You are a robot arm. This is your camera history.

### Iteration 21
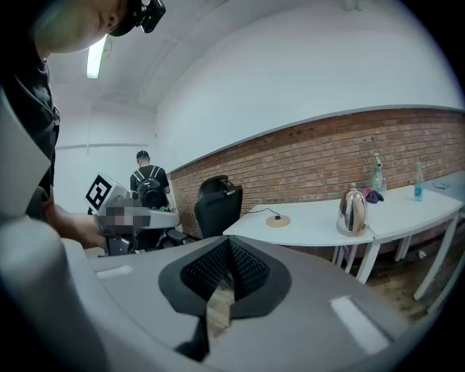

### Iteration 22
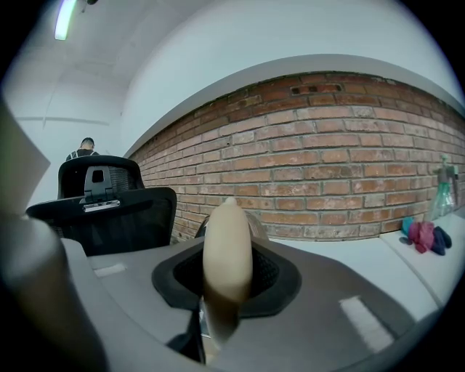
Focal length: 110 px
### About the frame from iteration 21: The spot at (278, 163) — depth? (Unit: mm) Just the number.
1001

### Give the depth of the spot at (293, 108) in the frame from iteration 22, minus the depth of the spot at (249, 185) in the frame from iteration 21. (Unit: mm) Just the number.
-837

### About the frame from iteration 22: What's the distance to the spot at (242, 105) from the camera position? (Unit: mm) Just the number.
472

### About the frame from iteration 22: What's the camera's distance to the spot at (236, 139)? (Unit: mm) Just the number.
502

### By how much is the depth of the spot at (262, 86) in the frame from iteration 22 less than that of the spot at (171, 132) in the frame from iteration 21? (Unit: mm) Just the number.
1399

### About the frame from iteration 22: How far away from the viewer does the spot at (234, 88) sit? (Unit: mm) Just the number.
418

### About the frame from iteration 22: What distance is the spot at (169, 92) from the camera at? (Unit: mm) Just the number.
534

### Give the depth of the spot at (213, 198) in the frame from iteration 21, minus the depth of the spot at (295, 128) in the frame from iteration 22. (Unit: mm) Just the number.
317

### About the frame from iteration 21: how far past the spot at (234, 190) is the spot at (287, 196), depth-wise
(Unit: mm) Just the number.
180

